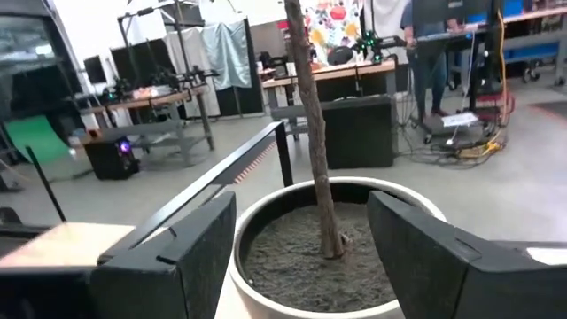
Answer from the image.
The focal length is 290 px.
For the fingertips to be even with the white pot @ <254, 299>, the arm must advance 2.5 cm.
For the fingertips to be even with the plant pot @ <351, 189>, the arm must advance 10.5 cm.
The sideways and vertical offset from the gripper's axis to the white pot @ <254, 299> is 2.6 cm left and 7.3 cm down.
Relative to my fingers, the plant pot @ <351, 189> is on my right.
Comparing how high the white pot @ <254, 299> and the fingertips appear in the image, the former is lower.
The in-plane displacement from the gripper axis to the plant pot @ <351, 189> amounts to 4.3 cm right and 4.5 cm down.
